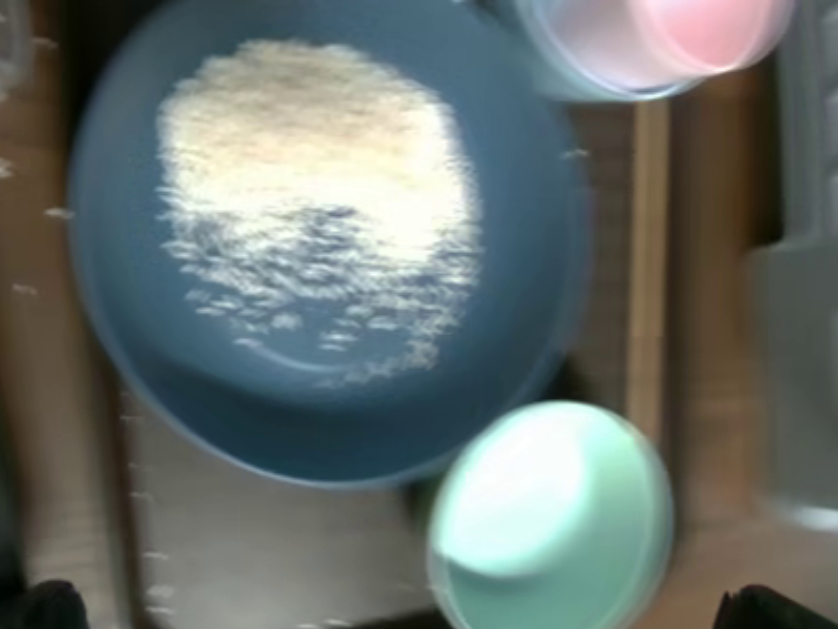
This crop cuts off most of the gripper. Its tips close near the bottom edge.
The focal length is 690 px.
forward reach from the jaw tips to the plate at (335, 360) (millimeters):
213
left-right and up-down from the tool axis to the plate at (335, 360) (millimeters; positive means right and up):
(-30, -57)
